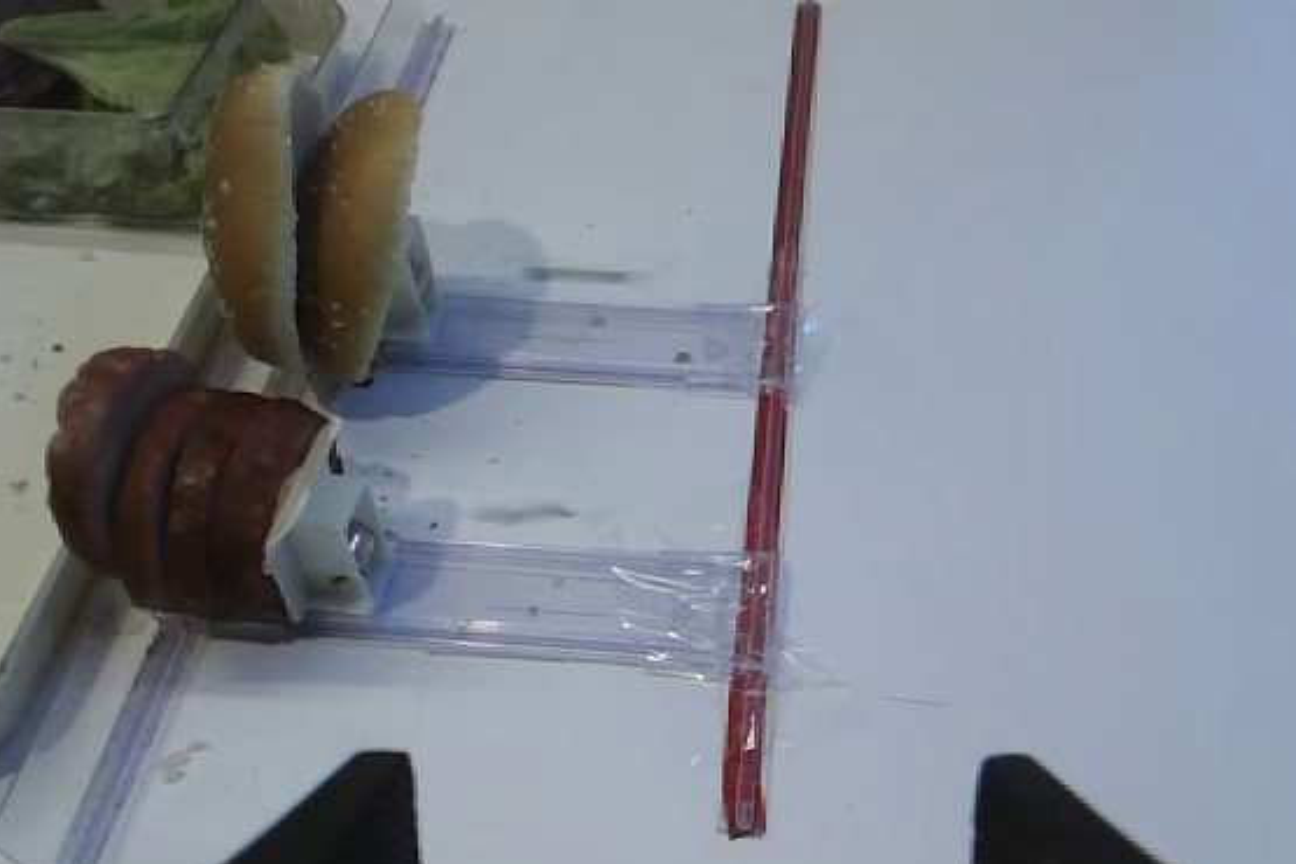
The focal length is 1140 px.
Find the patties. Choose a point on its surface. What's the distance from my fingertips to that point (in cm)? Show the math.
Where the fingertips would meet: at (695, 840), depth ≈ 11.9 cm
Patties: at (176, 486), depth ≈ 29.4 cm
Forward = object depth - fingertip depth = 29.4 - 11.9 = 17.5 cm
Right of the fingertips ≈ -13.3 cm
Down from the fingertips ≈ -4.3 cm
Total distance = √(forward² + right² + down²) = √(17.5² + (-13.3)² + (-4.3)²) = 22.4 cm
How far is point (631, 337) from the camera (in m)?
0.40
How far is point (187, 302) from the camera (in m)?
0.41
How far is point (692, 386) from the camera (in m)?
0.39
